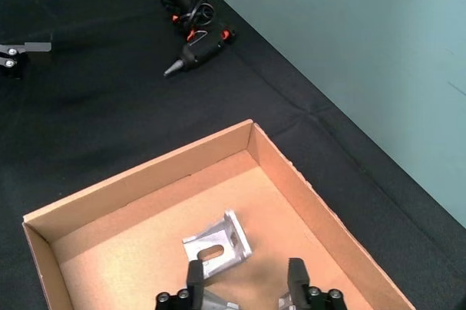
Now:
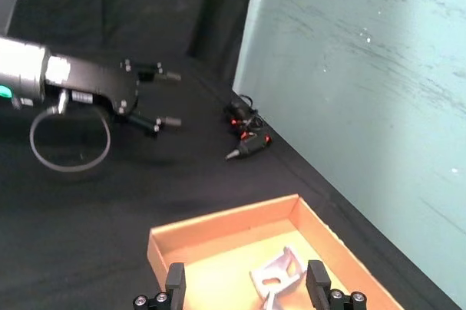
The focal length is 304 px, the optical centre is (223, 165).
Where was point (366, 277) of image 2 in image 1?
[340, 232]
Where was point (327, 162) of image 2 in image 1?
[330, 45]
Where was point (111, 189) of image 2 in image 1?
[2, 151]
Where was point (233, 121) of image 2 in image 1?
[174, 17]
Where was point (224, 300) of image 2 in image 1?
[146, 284]
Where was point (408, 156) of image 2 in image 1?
[436, 22]
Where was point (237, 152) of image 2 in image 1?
[180, 63]
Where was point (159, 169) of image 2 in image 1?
[70, 109]
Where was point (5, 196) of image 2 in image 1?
out of view
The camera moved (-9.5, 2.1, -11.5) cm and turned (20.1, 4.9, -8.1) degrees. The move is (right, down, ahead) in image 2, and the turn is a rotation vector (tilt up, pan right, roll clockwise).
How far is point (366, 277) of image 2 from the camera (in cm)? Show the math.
Match in image 1: (340, 232)
Lens distortion: small
Corrected for the turn = (340, 232) rotated by (-20.1, -4.9, 8.1) degrees = (307, 372)
Disparity in y = 372 − 277 = 95 px
Pixels from centre = 372 − 165 = 207 px
Depth = (focal length × move down − pixels from centre × move ahead) / disparity = (304 × 2.1 − 207 × (-11.5)) / 95 = (638.4 − (-2380.5)) / 95 = 3018.9 / 95 = 31.8 cm
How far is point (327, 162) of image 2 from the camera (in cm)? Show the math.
Match in image 1: (330, 45)
Lens distortion: small
Corrected for the turn = (330, 45) rotated by (-20.1, -4.9, 8.1) degrees = (303, 171)
Disparity in x = 303 − 327 = -24 px
Pixels from centre = 303 − 223 = 80 px
Depth = (focal length × move right − pixels from centre × move ahead) / disparity = (304 × (-9.5) − 80 × (-11.5)) / (-24) = (-2888 − (-920)) / (-24) = -1968 / (-24) = 82.0 cm
